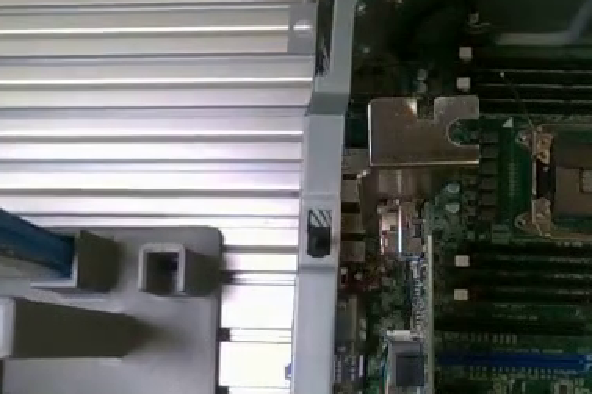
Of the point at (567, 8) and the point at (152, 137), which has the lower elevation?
the point at (152, 137)
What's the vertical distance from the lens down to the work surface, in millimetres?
about 417 mm
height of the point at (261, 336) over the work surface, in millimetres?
about 0 mm
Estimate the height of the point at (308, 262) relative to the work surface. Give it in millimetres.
about 174 mm
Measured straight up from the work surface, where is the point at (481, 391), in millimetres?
about 22 mm
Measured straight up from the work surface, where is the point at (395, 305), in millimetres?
about 21 mm
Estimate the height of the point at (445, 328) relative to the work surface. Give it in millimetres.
about 26 mm
